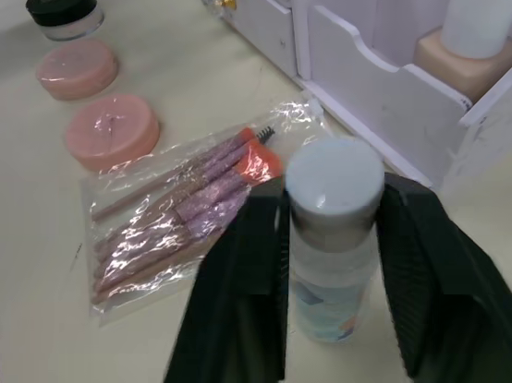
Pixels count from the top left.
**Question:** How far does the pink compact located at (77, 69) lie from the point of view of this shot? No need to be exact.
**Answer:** 0.26 m

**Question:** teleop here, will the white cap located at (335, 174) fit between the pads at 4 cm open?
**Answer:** yes

